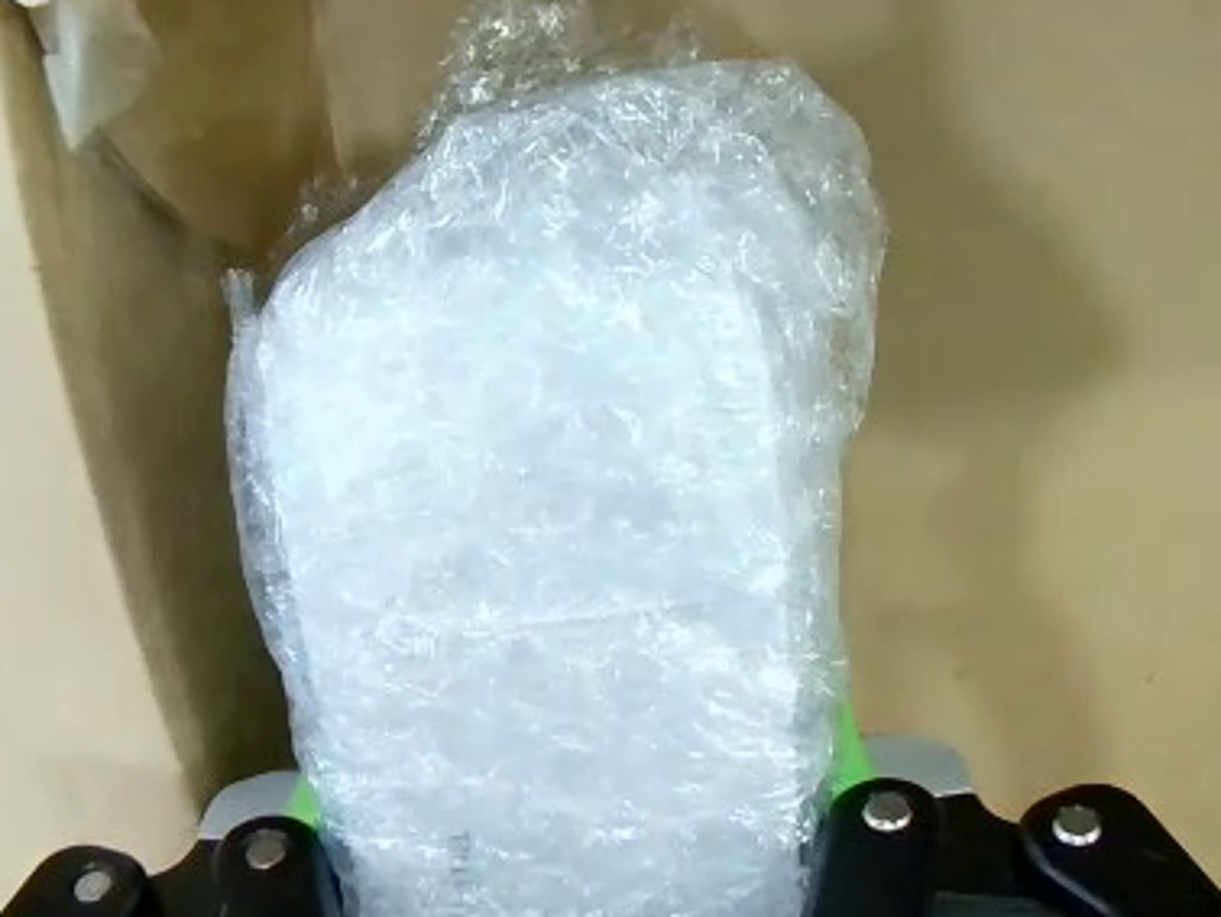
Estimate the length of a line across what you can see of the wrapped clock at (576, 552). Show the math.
Actual size ~ 5.6 cm
Edge pixels: (243, 523), (837, 576)
Size in pixels = sqrt((837 - 243)**2 + (576 - 523)**2) = 596 px
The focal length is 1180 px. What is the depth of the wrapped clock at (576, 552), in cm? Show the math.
Distance from the camera = focal length * actual size / size in pixels = 1180 * 5.6 / 596 = 11.1 cm
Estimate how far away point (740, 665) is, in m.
0.104
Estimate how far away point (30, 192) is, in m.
0.112
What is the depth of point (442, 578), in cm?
10.4
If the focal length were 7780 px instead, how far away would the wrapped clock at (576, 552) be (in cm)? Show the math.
Distance from the camera = focal length * actual size / size in pixels = 7780 * 5.6 / 596 = 73.1 cm
